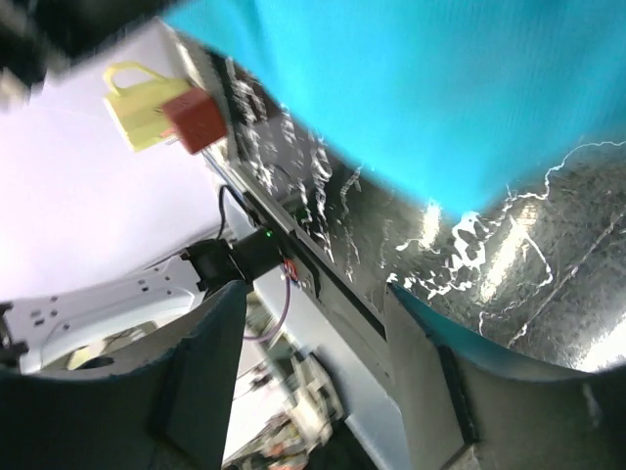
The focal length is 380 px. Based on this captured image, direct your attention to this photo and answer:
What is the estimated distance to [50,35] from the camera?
0.129m

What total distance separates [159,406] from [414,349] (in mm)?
63

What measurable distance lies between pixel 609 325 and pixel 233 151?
0.475m

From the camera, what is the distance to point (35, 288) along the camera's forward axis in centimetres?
73.2

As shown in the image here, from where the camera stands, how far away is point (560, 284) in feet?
0.609

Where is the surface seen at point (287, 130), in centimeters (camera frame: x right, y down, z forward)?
(-2.9, -10.5, 37.2)

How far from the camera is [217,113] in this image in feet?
1.553

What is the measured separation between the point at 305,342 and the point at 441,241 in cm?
62.5

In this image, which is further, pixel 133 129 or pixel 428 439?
pixel 133 129

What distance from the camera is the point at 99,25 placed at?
0.135 metres

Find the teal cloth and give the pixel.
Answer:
[440, 88]

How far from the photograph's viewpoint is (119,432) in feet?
0.186

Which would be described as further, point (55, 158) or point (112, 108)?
point (55, 158)

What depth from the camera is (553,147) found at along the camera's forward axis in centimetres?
14.8

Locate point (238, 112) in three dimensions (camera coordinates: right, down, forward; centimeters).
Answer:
(-9.5, -15.3, 46.0)

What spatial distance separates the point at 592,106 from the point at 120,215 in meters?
0.780

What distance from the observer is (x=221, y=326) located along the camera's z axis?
11.0 cm

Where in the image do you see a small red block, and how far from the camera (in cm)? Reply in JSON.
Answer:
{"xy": [196, 117], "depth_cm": 46.1}

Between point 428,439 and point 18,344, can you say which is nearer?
point 428,439
